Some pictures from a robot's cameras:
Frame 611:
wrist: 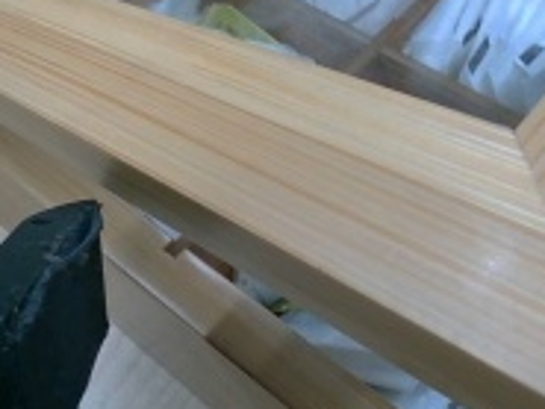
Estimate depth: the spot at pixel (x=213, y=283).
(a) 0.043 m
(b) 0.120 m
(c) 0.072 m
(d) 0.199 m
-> (b)
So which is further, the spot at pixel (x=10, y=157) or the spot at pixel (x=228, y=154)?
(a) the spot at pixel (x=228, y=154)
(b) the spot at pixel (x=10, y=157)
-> (b)
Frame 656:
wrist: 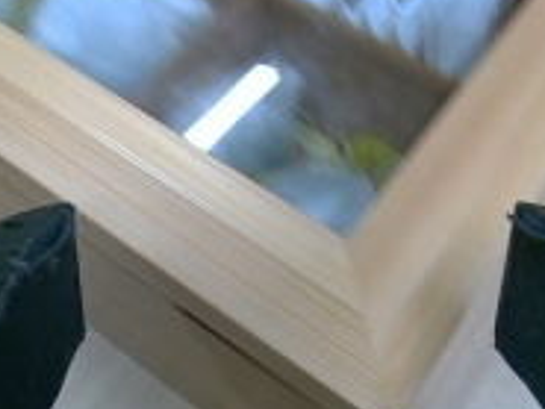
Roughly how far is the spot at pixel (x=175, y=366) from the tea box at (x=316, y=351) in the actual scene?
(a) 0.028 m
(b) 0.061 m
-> (b)
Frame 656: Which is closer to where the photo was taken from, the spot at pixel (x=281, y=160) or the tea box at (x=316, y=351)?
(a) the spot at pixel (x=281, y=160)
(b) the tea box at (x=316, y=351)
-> (b)
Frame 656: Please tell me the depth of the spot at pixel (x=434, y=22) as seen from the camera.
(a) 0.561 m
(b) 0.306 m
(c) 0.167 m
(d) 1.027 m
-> (c)
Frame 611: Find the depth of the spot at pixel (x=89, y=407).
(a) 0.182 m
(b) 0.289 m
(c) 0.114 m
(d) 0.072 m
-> (a)
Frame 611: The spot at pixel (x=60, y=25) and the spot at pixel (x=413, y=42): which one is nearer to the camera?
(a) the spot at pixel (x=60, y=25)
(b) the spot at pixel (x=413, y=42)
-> (a)
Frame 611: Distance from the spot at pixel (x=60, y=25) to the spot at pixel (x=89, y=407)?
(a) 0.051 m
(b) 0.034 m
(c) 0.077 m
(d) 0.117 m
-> (d)
